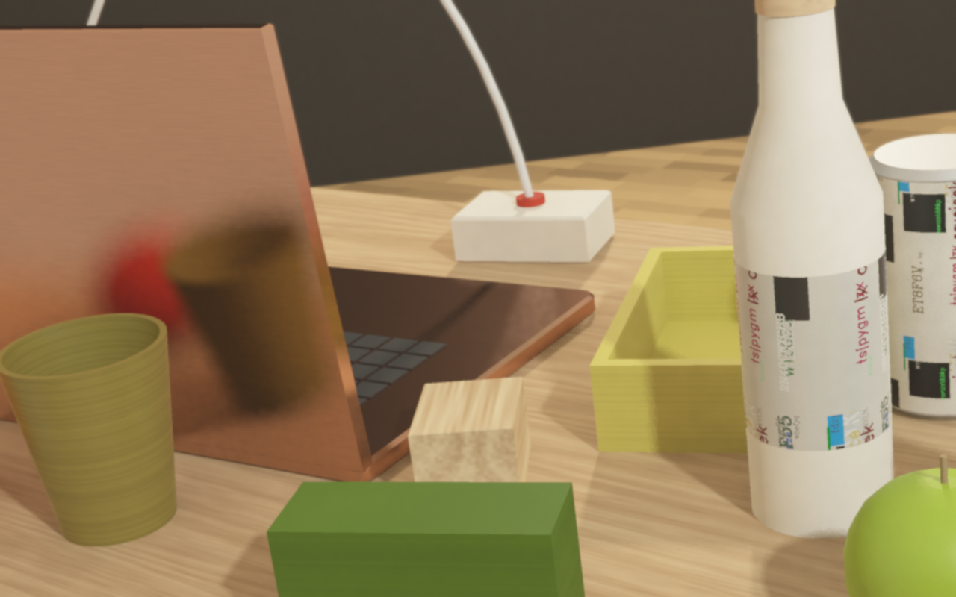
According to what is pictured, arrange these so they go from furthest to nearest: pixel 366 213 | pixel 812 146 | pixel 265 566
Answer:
pixel 366 213
pixel 265 566
pixel 812 146

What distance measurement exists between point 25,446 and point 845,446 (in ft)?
1.444

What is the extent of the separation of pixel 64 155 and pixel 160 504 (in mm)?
172

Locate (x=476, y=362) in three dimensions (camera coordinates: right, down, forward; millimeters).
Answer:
(-1, 34, 863)

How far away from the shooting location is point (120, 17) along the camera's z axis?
365.8 centimetres

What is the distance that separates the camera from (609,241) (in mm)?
1063

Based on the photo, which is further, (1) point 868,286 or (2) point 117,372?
(2) point 117,372

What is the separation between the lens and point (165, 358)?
73.6 cm

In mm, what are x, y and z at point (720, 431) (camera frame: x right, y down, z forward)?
(112, 62, 750)

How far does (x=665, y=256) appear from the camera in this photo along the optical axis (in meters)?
0.895

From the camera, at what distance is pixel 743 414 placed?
2.439ft

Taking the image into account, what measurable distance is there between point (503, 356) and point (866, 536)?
0.330m

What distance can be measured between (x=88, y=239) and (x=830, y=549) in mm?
380

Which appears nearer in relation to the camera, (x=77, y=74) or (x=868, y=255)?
(x=868, y=255)

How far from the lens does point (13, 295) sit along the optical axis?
84.1cm

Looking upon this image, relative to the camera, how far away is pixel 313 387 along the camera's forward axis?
0.753m

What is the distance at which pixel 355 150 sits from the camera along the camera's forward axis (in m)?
3.762
